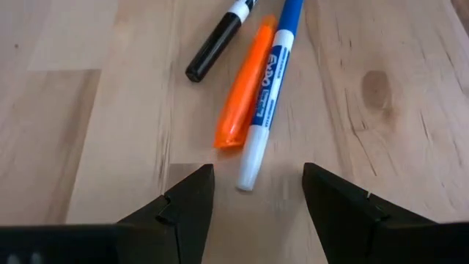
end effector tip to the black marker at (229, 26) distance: 84 mm
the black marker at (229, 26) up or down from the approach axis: up
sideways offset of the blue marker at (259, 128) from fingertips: 1 mm left
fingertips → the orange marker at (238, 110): 31 mm
